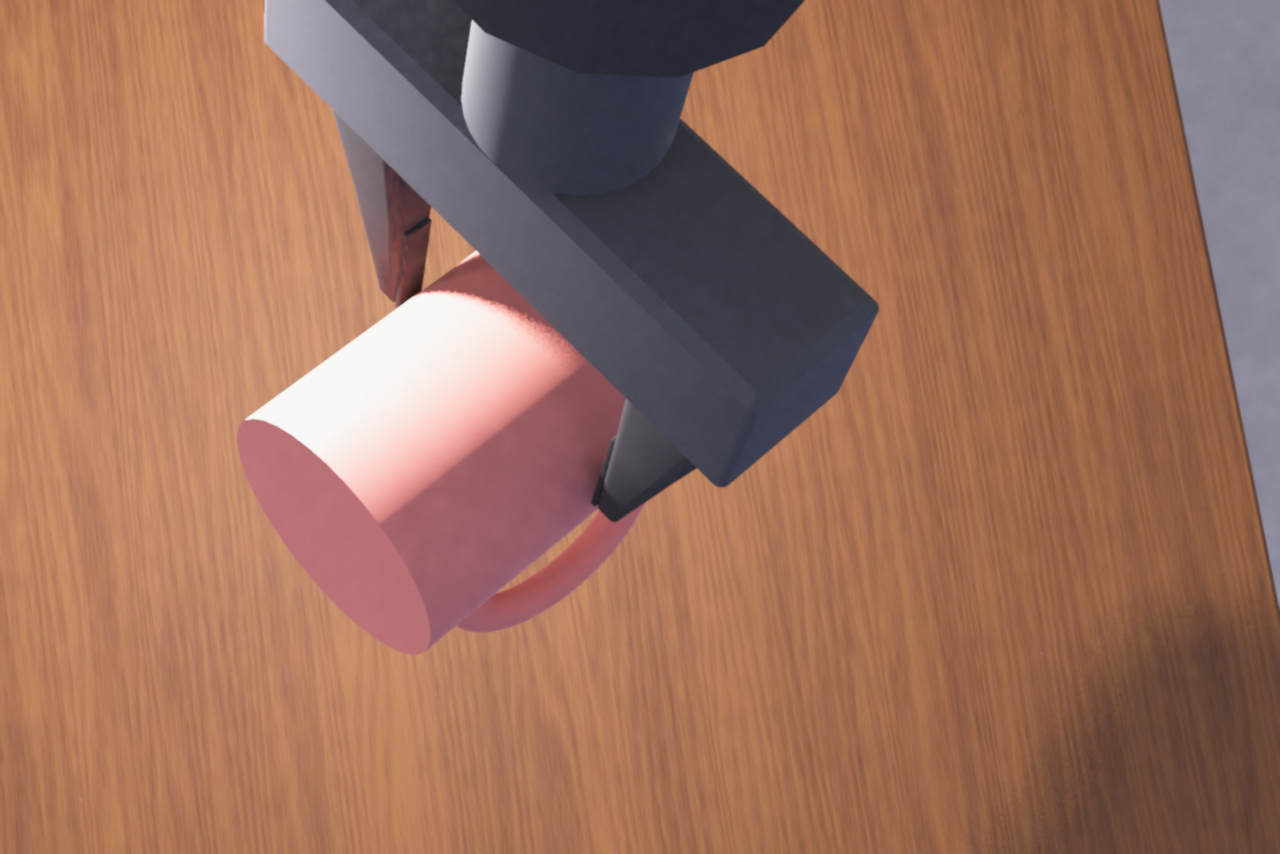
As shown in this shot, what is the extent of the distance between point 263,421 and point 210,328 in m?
0.322

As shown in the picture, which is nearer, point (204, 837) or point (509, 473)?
point (509, 473)

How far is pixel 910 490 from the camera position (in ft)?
2.714

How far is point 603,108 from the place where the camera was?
41.2 centimetres

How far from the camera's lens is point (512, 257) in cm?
46.3

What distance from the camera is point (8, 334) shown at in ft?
2.738

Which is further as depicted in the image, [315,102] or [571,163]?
[315,102]

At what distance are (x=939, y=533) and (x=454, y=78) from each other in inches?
16.48

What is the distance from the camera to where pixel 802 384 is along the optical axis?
0.439 m

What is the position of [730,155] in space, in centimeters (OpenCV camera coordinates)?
(3.4, -10.3, 84.8)

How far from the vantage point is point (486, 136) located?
1.423 ft

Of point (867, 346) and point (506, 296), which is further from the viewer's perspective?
point (867, 346)

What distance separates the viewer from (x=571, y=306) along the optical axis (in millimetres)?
457

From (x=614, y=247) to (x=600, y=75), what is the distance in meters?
0.044

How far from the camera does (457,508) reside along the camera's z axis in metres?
0.516

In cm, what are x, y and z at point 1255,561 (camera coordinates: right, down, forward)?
(22.7, 5.0, 82.4)

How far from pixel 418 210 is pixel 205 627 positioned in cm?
33.1
